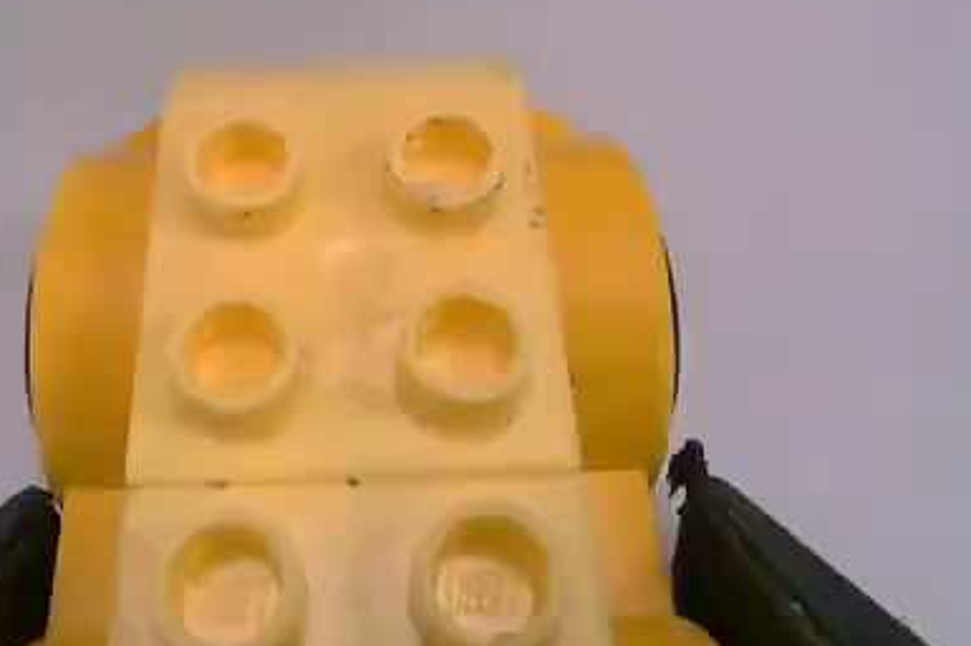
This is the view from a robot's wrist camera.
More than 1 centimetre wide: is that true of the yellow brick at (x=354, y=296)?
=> Yep.
